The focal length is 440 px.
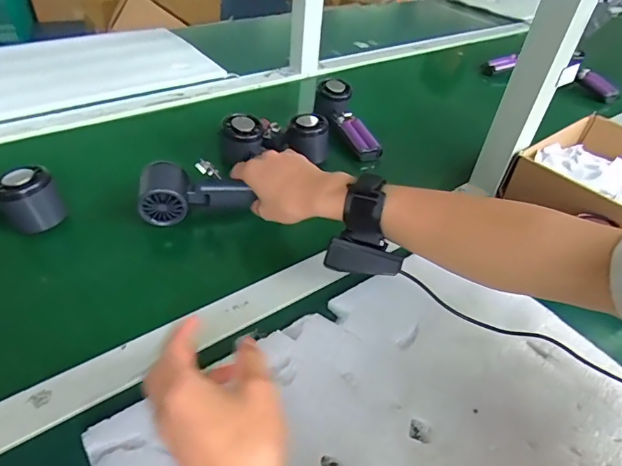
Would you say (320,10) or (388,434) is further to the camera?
(320,10)

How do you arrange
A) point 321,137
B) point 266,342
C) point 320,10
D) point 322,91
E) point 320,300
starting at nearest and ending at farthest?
1. point 266,342
2. point 320,300
3. point 321,137
4. point 322,91
5. point 320,10

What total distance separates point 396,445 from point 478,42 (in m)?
1.068

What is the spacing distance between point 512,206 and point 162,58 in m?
0.693

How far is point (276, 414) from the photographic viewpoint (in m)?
0.264

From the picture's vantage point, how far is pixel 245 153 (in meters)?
0.576

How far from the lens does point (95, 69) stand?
773mm

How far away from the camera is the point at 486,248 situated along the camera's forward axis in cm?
35.1

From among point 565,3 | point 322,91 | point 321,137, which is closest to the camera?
point 565,3

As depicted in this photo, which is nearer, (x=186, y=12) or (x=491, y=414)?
(x=491, y=414)

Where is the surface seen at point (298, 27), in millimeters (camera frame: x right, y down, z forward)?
(-23, -372, 790)

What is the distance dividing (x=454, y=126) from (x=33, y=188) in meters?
0.965

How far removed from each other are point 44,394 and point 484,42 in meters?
1.184

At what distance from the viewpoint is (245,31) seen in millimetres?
979

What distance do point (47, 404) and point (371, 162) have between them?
0.486m

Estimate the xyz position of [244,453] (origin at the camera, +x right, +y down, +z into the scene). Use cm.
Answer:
(-3.7, 12.4, 24.4)

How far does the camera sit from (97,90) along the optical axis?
28.36 inches

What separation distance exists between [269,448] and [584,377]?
0.293 m

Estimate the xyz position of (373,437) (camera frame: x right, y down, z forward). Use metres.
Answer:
(0.048, 0.157, 0.334)

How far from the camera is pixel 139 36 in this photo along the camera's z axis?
0.887 meters

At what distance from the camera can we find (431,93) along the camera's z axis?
1.068m

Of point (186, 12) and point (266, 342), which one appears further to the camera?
point (186, 12)

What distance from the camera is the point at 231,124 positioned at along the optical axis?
57.1 cm
